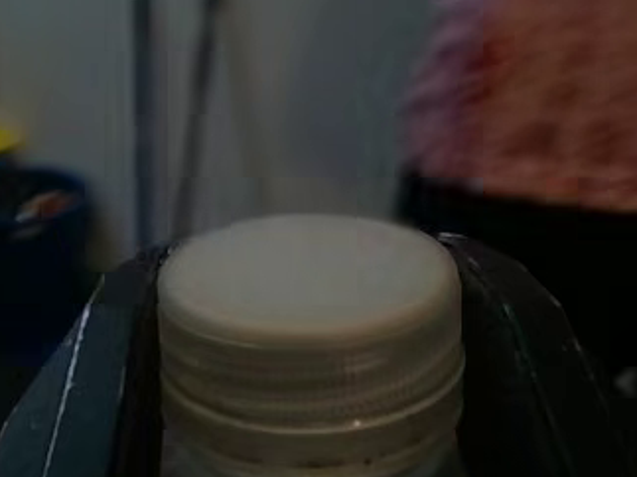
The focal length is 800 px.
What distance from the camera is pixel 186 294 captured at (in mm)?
81

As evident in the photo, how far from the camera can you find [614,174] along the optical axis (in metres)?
0.543

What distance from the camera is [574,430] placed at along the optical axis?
0.072 m

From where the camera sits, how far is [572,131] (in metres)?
0.539

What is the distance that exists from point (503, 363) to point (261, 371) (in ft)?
0.076

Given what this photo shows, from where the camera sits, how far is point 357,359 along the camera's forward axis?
0.075 metres

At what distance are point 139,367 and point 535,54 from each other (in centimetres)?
49.7

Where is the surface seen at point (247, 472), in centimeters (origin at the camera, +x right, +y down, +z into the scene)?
(-0.7, 2.3, 8.1)

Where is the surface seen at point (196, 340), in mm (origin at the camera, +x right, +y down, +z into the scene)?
(-12, 10, 78)

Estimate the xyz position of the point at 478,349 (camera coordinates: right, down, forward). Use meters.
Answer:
(0.016, 0.011, 0.084)

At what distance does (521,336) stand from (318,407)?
0.068ft

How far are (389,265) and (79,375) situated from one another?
0.109ft

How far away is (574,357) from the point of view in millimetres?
78

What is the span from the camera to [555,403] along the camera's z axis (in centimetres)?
7.5

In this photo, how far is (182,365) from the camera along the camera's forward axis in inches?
3.12

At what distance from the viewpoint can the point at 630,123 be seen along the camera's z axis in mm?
529
